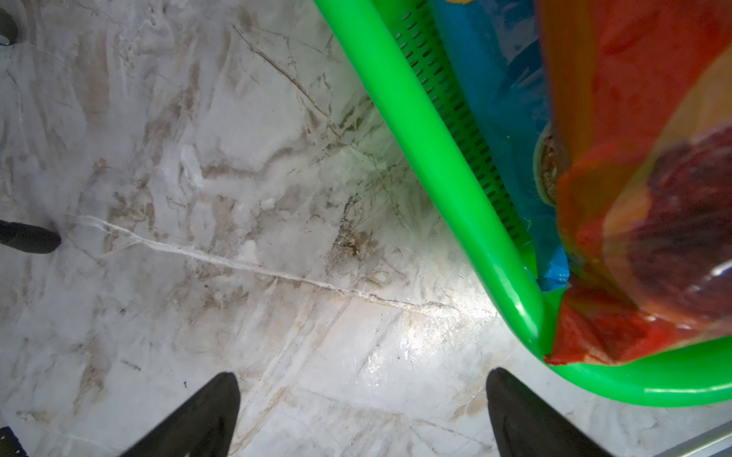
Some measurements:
* **pre-approach fingertip alignment for the blue chip bag at (489,34):** Right 0.056 m, up 0.112 m
* **required gripper move to reach the orange-red bag at (639,59):** Right 0.065 m, up 0.096 m, forward 0.009 m
* **lateral move to align with the basket at (384,32):** Right 0.007 m
